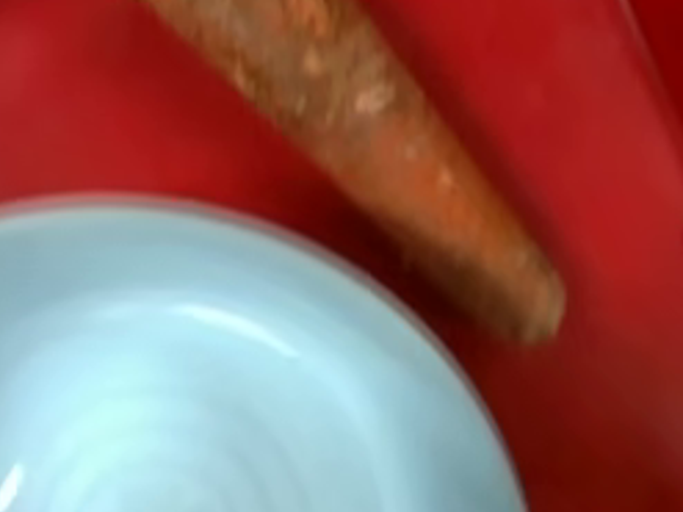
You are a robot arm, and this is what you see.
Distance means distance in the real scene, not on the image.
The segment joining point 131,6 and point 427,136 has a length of 2.4 in.
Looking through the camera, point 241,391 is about 6.4 in away.
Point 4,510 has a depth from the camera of 6.4 in.
